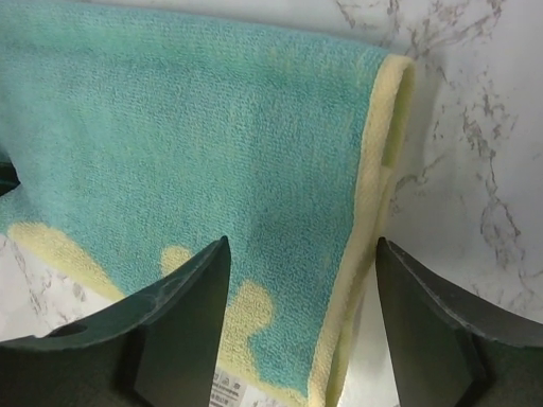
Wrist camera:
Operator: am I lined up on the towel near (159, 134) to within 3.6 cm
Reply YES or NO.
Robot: NO
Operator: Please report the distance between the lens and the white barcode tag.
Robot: The depth is 19.6 cm.
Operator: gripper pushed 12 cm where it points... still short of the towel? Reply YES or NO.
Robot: NO
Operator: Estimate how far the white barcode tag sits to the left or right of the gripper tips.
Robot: Maybe 3.8 cm left.
